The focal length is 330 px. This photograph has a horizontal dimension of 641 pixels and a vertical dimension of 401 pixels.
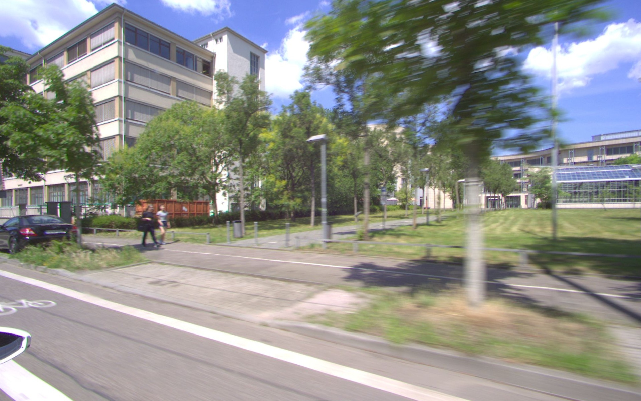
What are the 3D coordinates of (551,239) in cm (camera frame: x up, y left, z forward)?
(-120, -882, 1254)

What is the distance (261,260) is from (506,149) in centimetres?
675

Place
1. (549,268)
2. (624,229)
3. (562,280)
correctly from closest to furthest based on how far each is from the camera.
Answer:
(562,280)
(549,268)
(624,229)

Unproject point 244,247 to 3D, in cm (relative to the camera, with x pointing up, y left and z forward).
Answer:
(-142, 280, 1200)

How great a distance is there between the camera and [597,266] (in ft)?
23.3

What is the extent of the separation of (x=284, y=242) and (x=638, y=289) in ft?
33.7

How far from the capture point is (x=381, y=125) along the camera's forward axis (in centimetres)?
513

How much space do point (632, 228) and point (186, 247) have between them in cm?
2099

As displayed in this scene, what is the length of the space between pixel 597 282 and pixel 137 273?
10077mm

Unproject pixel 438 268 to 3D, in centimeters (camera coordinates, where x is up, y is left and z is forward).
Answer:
(-141, -282, 784)

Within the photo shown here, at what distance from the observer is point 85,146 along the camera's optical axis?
9217 millimetres

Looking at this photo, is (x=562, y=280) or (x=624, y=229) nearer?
(x=562, y=280)

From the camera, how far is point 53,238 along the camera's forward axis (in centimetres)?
948

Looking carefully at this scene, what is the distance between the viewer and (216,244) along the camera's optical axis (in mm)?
12897

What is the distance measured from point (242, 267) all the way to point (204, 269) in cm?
96

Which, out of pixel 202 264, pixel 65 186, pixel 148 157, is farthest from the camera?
pixel 65 186

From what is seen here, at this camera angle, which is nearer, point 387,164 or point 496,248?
point 496,248

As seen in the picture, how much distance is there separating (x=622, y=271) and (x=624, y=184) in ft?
191

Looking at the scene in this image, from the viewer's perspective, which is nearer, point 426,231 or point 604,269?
point 604,269

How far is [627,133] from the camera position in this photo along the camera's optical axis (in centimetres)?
7847

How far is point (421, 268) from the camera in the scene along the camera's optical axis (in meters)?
7.90

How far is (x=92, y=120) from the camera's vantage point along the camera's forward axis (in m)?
9.86

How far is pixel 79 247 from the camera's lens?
9816 millimetres
